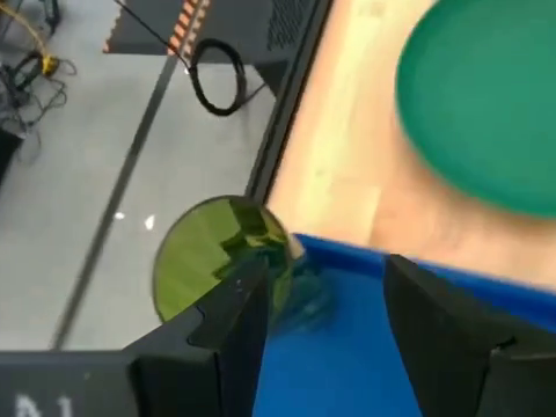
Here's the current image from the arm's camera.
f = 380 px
How far is the surface at x=52, y=222 from me, looking through this camera? Report lengths in metres. Leave out the unit.
1.76
Can you tell if the cup is closer to the camera than the surface at x=11, y=78? Answer yes or no.
yes
